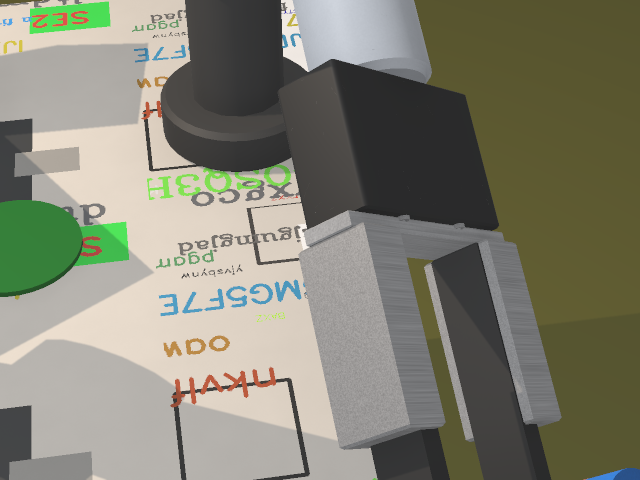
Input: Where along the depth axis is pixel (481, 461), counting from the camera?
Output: 50.2cm.
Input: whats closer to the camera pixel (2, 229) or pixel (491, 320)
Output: Pixel (491, 320).
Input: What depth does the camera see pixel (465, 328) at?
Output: 51.1cm.
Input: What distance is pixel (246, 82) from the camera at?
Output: 93.7cm.
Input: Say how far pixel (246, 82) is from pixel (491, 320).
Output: 47.1cm.
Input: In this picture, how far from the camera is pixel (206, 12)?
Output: 90.3cm.
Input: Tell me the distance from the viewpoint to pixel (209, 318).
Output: 85.2cm.
